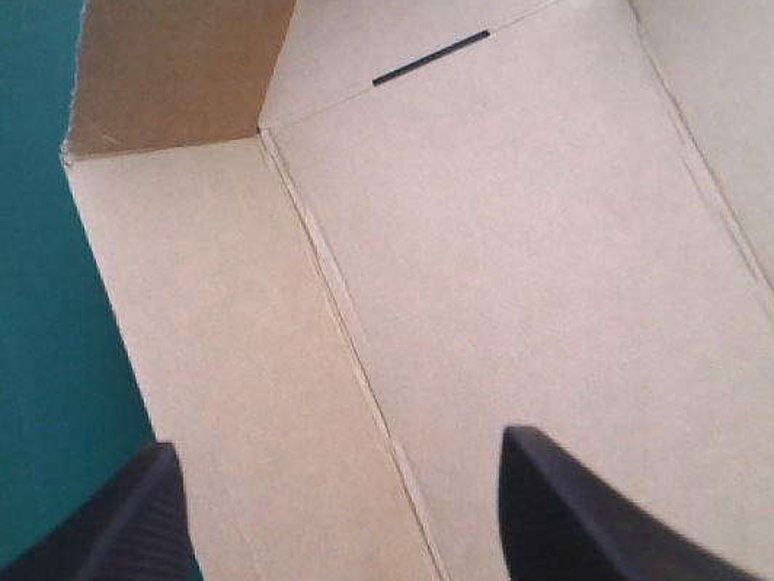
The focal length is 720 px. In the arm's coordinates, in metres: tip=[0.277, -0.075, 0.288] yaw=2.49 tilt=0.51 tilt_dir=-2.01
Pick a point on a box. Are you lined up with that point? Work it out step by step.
Box: pixel (539, 229)
Spot straight below the gripper: (391, 425)
Gap right in the picture ~ 0.072 m
Gap up in the picture ~ 0.089 m
Picture right, in the arm's axes = (cos(yaw), sin(yaw)) = (cos(2.49), sin(2.49)) = (-0.795, 0.606)
Picture up, in the arm's axes = (-sin(yaw), cos(yaw)) = (-0.606, -0.795)
Move = gap right * picture right + gap up * picture up = 0.072 * (-0.795, 0.606) + 0.089 * (-0.606, -0.795) = (-0.111, -0.027) m
New position = tip + move = (0.277, -0.075) + (-0.111, -0.027) = (0.166, -0.102) m
Distance to move = sqrt((-0.111)**2 + (-0.027)**2) = 0.114 m
Lined up (within 0.02 m)? 0.114 >= 0.02, so no
